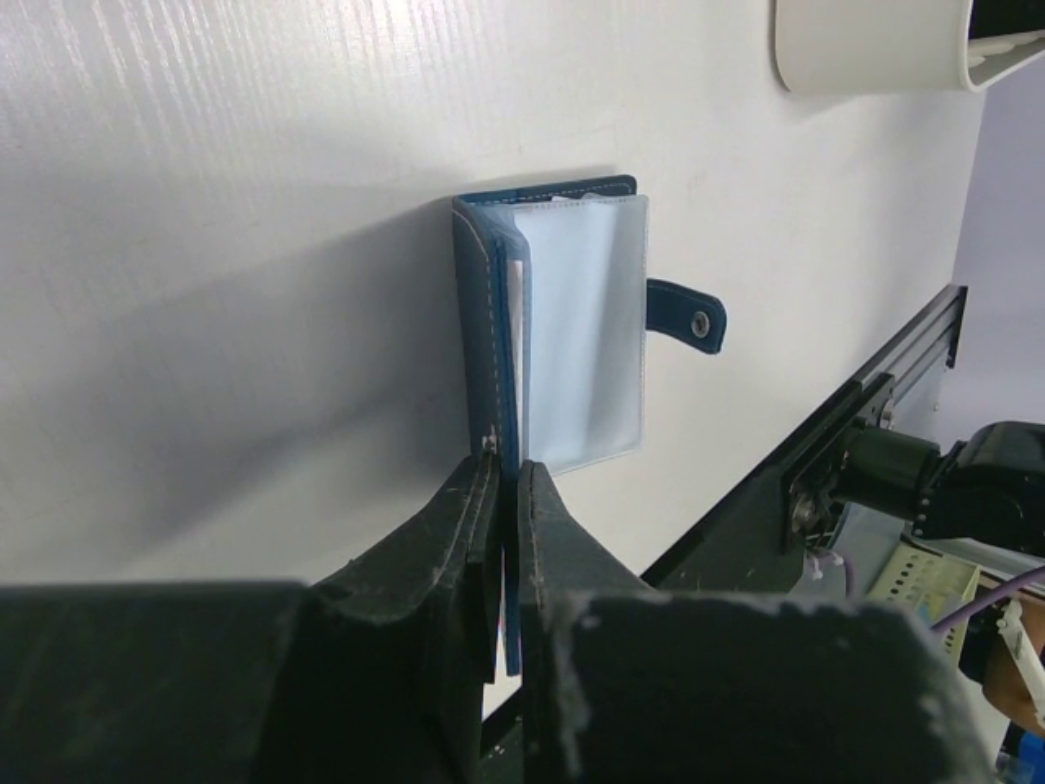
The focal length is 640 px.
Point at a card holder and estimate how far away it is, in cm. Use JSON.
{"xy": [557, 298], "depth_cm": 19.5}
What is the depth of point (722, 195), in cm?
29.1
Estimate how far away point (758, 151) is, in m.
0.302
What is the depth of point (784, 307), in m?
0.368
